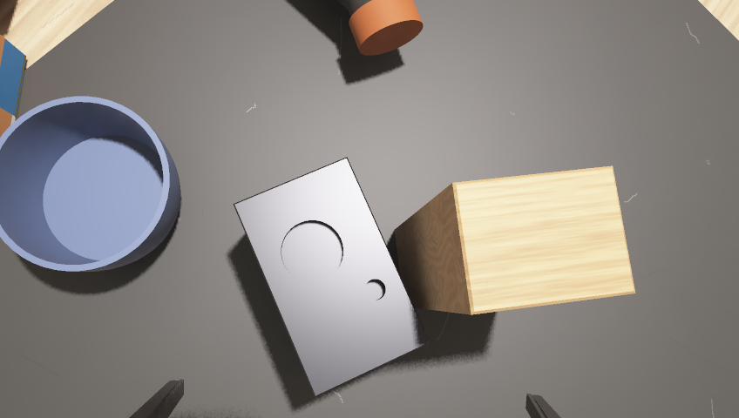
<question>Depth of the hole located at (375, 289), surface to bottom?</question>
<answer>0.5 cm</answer>
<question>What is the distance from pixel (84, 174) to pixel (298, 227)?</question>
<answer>11.8 cm</answer>
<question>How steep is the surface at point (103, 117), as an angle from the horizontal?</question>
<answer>85 deg</answer>
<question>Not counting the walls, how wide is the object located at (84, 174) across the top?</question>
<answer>6.5 cm</answer>
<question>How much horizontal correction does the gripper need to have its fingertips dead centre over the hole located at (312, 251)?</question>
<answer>4.1 cm</answer>
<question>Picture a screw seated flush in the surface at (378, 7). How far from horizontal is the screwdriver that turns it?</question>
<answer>74 deg</answer>
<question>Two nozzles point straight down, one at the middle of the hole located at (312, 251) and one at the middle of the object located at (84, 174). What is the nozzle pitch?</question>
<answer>9.5 cm</answer>
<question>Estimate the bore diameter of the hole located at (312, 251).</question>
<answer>2.2 cm</answer>
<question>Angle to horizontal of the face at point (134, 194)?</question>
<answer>0 deg</answer>
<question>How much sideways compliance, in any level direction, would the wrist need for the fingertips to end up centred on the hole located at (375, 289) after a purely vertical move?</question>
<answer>2.8 cm</answer>
